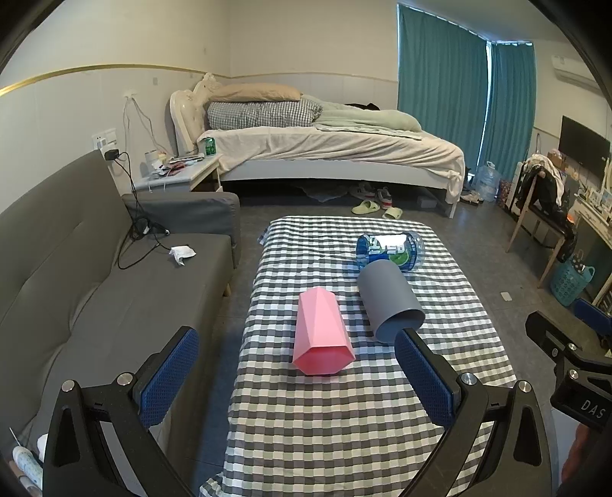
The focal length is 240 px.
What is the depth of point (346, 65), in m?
2.107
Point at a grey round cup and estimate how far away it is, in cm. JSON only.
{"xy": [390, 302], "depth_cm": 27.0}
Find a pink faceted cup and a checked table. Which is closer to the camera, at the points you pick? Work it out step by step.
Pink faceted cup: at (321, 337), depth ≈ 23.6 cm
Checked table: at (344, 440), depth ≈ 19.5 cm
Compare the depths: 19.5 < 23.6
Closer to the camera: checked table
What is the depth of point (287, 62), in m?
2.116
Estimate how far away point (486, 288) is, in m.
1.042
